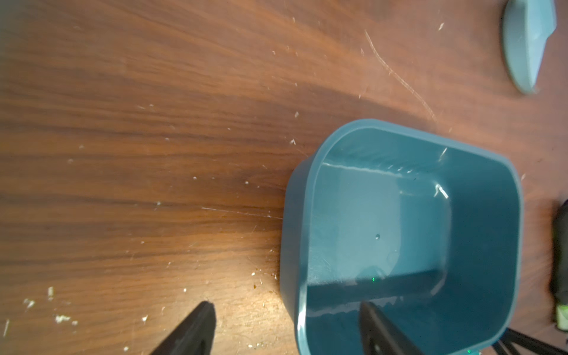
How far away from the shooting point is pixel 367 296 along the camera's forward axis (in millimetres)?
209

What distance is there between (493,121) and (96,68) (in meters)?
0.474

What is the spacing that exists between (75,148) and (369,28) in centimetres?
27.1

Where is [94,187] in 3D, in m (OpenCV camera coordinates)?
(-0.123, -0.002, 0.128)

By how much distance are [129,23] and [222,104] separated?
73 mm

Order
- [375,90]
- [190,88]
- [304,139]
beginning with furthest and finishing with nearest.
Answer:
[375,90]
[304,139]
[190,88]

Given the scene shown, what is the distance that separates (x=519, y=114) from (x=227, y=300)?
20.22 inches

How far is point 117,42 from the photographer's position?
5.17 inches

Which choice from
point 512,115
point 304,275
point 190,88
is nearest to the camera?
point 304,275

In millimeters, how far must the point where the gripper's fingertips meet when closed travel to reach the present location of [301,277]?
21

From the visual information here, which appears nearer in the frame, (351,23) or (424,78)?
(351,23)

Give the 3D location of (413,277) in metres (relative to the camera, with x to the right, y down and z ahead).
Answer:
(0.154, 0.097, 0.237)

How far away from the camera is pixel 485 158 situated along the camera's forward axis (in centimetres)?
17.8

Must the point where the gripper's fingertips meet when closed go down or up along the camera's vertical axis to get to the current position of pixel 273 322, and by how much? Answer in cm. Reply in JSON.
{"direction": "down", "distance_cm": 5.9}

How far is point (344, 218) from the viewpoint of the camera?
199mm

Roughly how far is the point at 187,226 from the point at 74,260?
6.6cm

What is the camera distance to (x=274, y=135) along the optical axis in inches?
6.80

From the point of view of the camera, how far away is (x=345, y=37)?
0.197 m

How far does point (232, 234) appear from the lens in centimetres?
16.1

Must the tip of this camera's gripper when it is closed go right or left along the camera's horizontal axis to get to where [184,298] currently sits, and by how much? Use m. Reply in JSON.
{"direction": "left", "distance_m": 0.075}

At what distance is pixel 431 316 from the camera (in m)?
0.216

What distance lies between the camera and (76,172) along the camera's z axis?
0.410ft

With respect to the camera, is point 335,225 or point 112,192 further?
point 335,225

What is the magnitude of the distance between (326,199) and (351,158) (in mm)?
44

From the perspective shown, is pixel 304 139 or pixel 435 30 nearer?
pixel 304 139

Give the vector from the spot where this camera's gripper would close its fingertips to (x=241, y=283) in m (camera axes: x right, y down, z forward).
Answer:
(-0.035, 0.022, 0.069)

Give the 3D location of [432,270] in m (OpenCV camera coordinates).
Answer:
(0.186, 0.094, 0.249)
